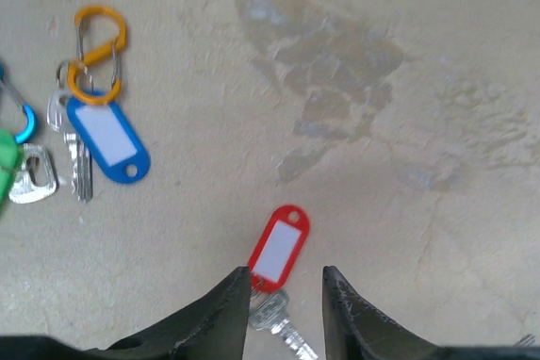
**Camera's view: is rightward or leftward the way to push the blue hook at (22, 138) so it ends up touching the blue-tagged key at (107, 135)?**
Rightward.

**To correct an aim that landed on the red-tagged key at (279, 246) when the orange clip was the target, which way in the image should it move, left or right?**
Left.

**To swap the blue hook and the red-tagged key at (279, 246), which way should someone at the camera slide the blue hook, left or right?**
Right.

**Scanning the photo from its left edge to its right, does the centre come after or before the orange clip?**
After.

